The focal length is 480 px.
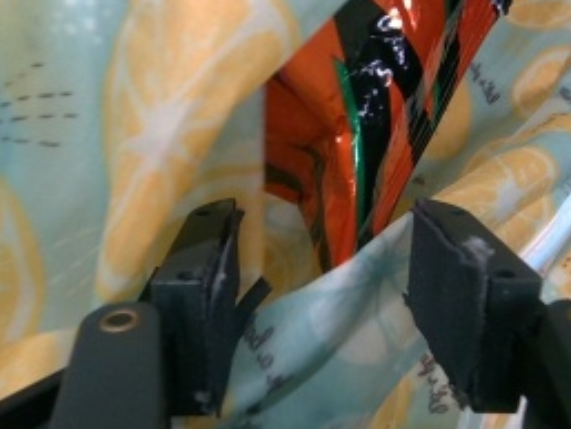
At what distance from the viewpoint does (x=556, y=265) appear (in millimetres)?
164

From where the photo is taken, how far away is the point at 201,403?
76 millimetres

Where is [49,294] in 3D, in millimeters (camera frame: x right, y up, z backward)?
(-47, -16, -95)

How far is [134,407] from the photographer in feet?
0.174

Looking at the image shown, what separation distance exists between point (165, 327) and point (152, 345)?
0.010 m

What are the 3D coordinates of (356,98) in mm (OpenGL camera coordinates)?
(19, 31, -130)

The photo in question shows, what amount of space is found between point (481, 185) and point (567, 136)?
0.128 feet

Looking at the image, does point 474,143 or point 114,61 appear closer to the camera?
point 114,61

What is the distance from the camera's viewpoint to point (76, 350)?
62 mm

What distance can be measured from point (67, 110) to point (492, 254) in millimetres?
77

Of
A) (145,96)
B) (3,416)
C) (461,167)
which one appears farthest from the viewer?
(461,167)

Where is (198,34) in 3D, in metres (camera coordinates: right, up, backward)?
(-0.014, 0.029, -0.078)

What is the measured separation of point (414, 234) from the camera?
9.6cm

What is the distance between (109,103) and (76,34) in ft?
0.042

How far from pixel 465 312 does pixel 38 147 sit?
0.260ft

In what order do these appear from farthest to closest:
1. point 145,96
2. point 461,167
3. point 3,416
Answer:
point 461,167, point 145,96, point 3,416

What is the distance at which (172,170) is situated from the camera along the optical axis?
0.085m

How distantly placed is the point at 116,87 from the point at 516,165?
135 millimetres

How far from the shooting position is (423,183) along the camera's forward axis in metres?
0.180

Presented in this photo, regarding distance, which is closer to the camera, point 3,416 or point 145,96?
point 3,416

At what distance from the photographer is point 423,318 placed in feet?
0.302

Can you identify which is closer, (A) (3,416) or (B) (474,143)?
(A) (3,416)

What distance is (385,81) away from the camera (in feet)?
0.428
